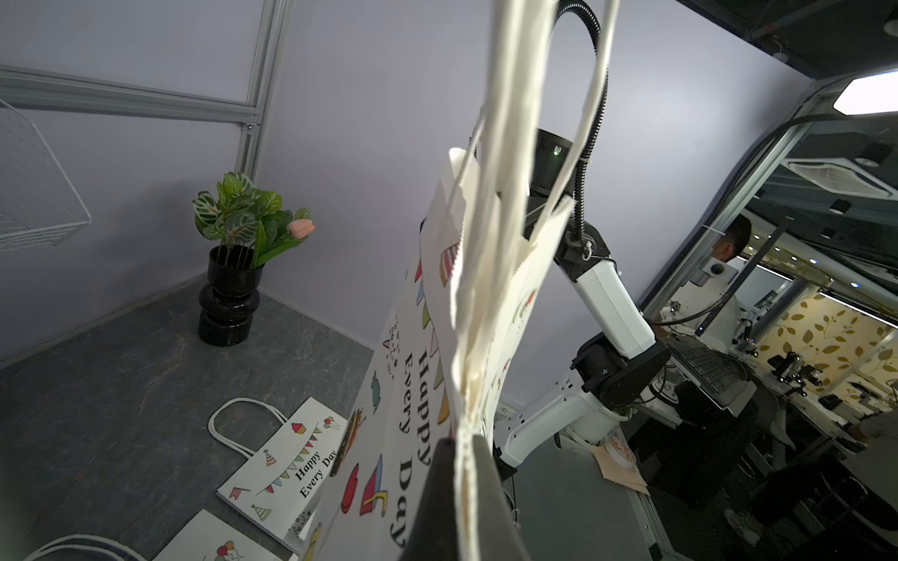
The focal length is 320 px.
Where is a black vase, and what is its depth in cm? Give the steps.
Location: (228, 297)
Edges: (224, 345), (234, 246)
Apparent span = √((234 − 224)² + (345 − 246)²) = 100 px
Physical span ≈ 19.3 cm
Depth = focal length × physical span / apparent span = 320 × 19.3 / 100 = 61.8 cm
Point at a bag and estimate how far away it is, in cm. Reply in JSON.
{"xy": [272, 487], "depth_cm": 49.0}
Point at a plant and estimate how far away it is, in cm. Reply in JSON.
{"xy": [244, 219], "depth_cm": 58.7}
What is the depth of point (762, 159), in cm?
61.8
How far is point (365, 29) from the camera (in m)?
0.652
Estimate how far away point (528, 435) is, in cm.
52.8
